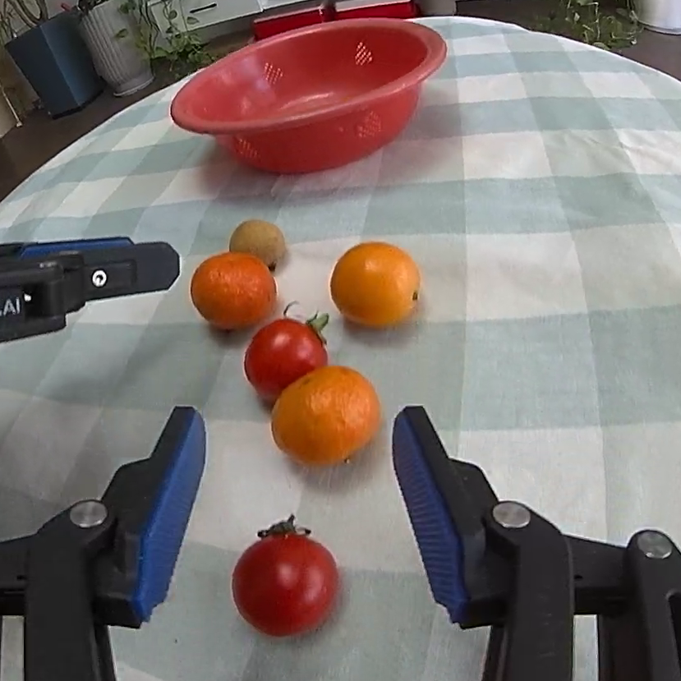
Question: If the photo were flipped upside down, which of the tomato located at (283, 579) or the tan-brown small fruit located at (260, 238) would end up nearer the top edge?
Answer: the tomato

Question: If a radar at the camera scanned the scene, which of the tomato located at (283, 579) or the tan-brown small fruit located at (260, 238) would give the shorter echo delay?
Answer: the tomato

Question: A gripper starting at the camera moves straight at a fixed speed. Which of the tomato located at (283, 579) or the tan-brown small fruit located at (260, 238) takes more time to reach?
Answer: the tan-brown small fruit

